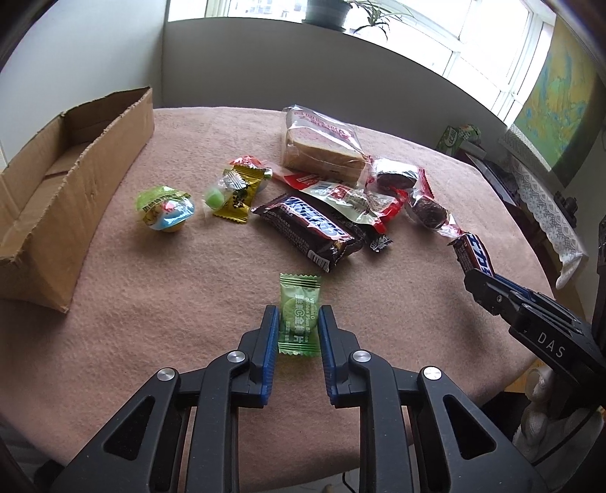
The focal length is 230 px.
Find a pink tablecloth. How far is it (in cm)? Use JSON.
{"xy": [152, 303], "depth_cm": 11.4}
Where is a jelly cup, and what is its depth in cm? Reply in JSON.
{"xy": [166, 206], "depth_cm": 13.6}
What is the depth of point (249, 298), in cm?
13.2
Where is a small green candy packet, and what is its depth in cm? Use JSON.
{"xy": [299, 312], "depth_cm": 11.3}
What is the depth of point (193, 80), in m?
0.540
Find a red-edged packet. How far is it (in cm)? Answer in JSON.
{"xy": [347, 197], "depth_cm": 18.9}
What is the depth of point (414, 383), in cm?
6.2
